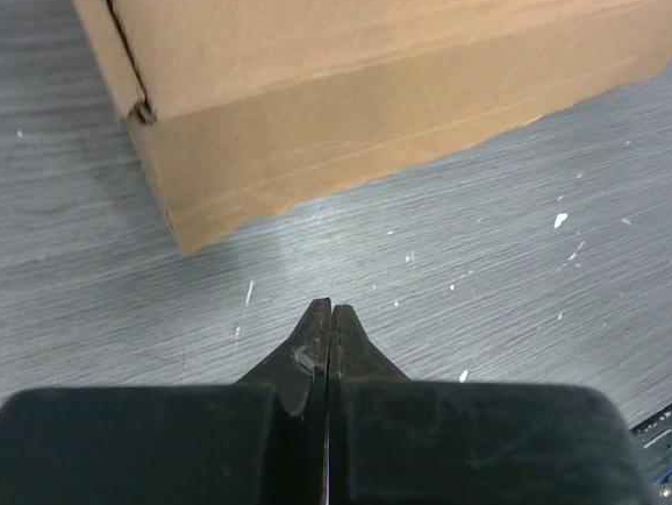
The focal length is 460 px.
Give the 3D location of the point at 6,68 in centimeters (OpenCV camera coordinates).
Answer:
(-9.8, -5.5, 13.3)

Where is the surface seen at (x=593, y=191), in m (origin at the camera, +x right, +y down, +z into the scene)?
(0.152, -0.036, 0.269)

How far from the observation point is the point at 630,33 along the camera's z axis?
0.570 feet

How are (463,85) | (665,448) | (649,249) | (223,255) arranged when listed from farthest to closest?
(665,448) > (649,249) > (223,255) > (463,85)

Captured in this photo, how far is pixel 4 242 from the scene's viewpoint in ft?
0.47

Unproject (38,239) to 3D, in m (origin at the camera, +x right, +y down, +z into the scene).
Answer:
(-0.097, -0.004, 0.146)

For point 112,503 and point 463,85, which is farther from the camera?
point 463,85

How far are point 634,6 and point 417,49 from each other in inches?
3.72

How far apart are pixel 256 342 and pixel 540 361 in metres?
0.19

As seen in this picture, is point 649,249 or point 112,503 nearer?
point 112,503

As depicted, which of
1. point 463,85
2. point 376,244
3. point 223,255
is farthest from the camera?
point 376,244

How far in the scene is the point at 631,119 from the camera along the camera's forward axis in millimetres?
271

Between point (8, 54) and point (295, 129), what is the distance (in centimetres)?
8.9

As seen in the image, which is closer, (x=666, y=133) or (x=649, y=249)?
(x=666, y=133)

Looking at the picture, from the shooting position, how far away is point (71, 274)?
6.03 inches

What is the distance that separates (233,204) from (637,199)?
0.886 feet

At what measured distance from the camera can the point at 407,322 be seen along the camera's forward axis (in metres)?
0.23

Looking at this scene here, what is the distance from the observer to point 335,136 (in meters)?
0.14

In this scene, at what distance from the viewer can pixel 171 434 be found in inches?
1.29

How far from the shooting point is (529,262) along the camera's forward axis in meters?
0.26

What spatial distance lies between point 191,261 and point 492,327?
170mm

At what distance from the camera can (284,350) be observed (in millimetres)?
100

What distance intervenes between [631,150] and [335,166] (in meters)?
0.22
